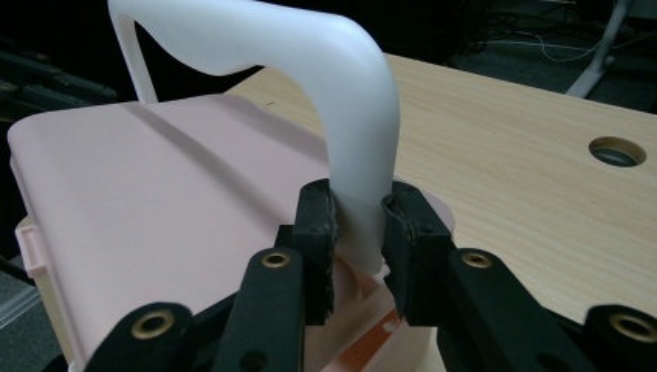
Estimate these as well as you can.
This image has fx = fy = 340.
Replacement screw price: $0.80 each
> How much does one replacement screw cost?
$0.80
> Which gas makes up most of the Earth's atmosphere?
Nitrogen
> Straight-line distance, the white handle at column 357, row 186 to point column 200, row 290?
2.2 inches
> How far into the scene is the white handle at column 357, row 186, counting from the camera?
3.6 inches
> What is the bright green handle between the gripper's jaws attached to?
The handle is white, not green; it's on a pale pink container.
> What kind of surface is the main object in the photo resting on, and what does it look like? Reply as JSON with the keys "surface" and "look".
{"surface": "table or desk", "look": "light wood grain"}
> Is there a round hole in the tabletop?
Yes, on the right side.
